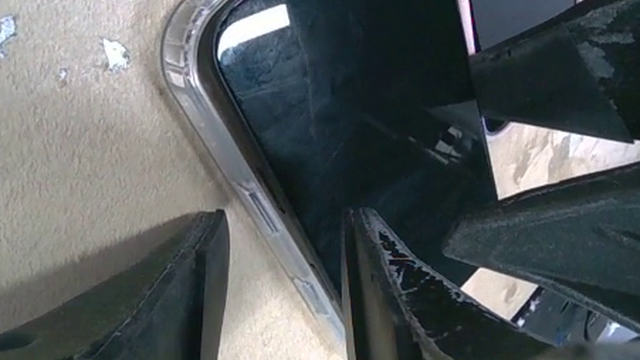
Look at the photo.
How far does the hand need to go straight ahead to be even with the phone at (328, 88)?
Something like 22 mm.
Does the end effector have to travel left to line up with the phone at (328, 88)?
nope
